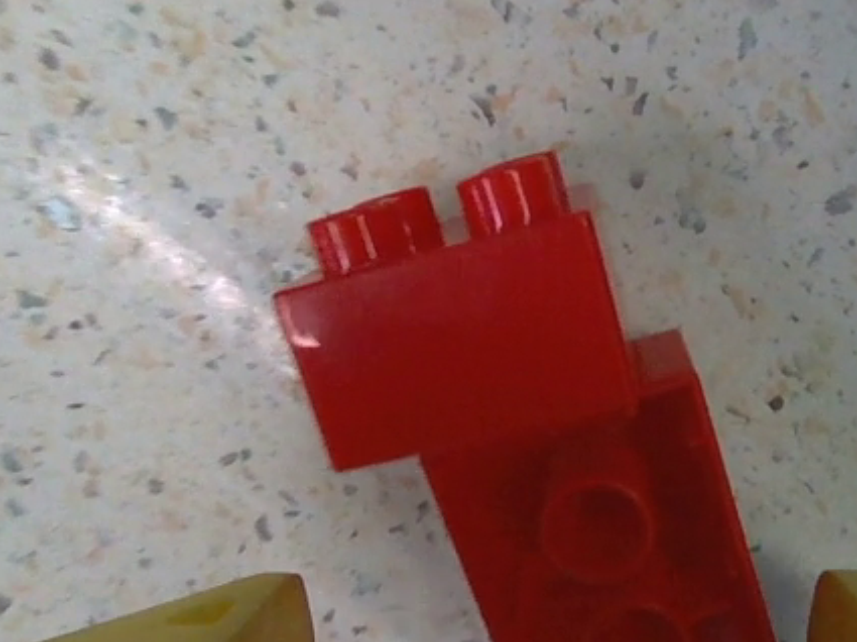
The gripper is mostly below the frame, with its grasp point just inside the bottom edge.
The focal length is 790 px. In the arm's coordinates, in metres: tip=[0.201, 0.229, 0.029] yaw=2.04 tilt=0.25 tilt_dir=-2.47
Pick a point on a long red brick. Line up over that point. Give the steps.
Long red brick: pixel (636, 632)
Where the gripper would land: (559, 612)
Error right in the picture ≈ 0.009 m
Error up in the picture ≈ -0.002 m
Picture right, in the arm's axes = (cos(yaw), sin(yaw)) = (cos(2.04), sin(2.04)) = (-0.452, 0.892)
Picture up, in the arm's axes = (-sin(yaw), cos(yaw)) = (-0.892, -0.452)
Move = error right × picture right + error up × picture up = 0.009 × (-0.452, 0.892) + (-0.002) × (-0.892, -0.452) = (-0.002, 0.009) m
New position = tip + move = (0.201, 0.229) + (-0.002, 0.009) = (0.199, 0.238) m
Distance to move = √((-0.002)² + 0.009²) = 0.009 m
Lined up to begin with (within 0.02 m)? 0.009 < 0.02, so yes
